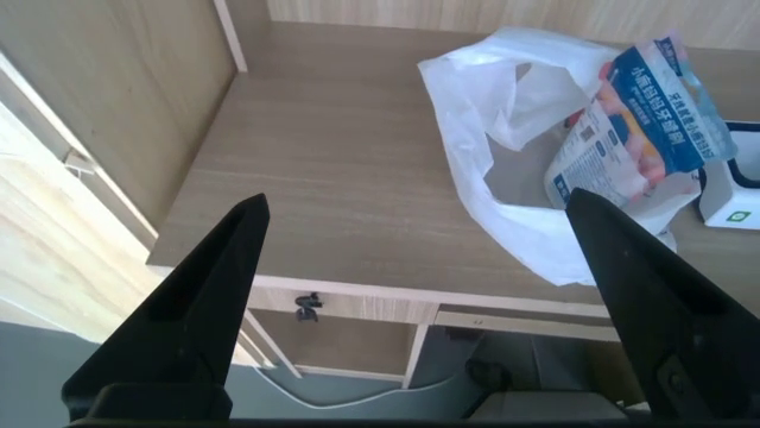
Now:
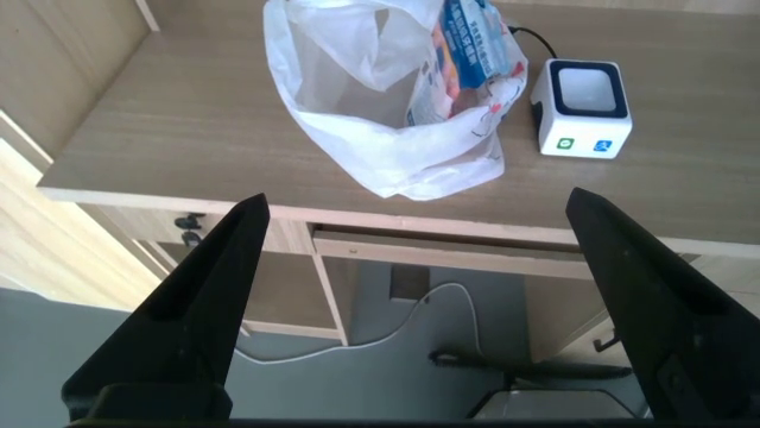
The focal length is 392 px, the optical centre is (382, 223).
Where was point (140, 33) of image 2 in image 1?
[227, 75]
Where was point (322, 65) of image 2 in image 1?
hidden
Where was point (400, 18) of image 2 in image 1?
[544, 72]
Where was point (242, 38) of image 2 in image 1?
[340, 81]
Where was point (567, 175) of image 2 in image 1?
[733, 249]
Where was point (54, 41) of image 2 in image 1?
[158, 95]
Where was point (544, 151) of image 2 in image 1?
[710, 223]
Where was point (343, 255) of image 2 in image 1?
[464, 324]
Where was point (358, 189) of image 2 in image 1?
[514, 270]
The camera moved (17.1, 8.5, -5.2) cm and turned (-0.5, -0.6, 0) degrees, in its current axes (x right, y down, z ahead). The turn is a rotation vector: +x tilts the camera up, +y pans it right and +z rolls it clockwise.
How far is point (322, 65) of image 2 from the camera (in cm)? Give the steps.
Same point in image 1: hidden, so can't triangulate
Estimated depth ~ 50.0 cm
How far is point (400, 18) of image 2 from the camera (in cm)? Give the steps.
Same point in image 1: (544, 72)
Lens distortion: small
With the camera's turn undone = (544, 72) rotated by (0.5, 0.6, 0) degrees = (549, 67)
Shift in x = 549 - 400 = 149 px
Pixels from centre = 549 - 382 = 167 px
Depth = (focal length * move right - pixels from centre * move ahead) / shift = (392 * 17.1 - 167 * (-5.2)) / 149 = (6703.2 - (-868.4)) / 149 = 7571.6 / 149 = 50.8 cm
